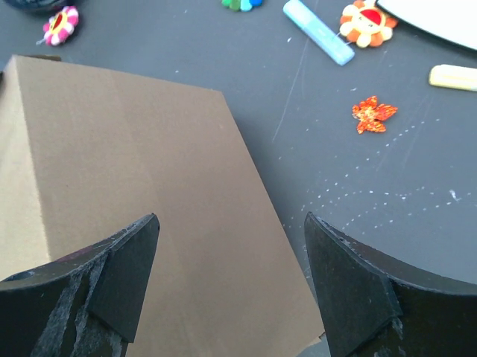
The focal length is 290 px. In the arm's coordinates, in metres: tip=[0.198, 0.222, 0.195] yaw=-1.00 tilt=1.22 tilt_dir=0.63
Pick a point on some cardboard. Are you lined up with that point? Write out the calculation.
Cardboard: pixel (105, 148)
Going straight down, the gripper lands at: (253, 244)
Offset right in the image ≈ -0.090 m
Offset up in the image ≈ 0.056 m
Image right, in the arm's axes = (cos(yaw), sin(yaw)) = (cos(-1.00), sin(-1.00)) = (0.540, -0.841)
Image up, in the arm's axes = (-sin(yaw), cos(yaw)) = (0.841, 0.540)
Move = offset right * image right + offset up * image up = -0.090 * (0.540, -0.841) + 0.056 * (0.841, 0.540) = (-0.002, 0.106) m
Goal = tip + move = (0.198, 0.222) + (-0.002, 0.106) = (0.196, 0.328) m
Length of the move = sqrt((-0.002)^2 + 0.106^2) = 0.106 m
Lined up (within 0.02 m)? 0.106 >= 0.02, so no
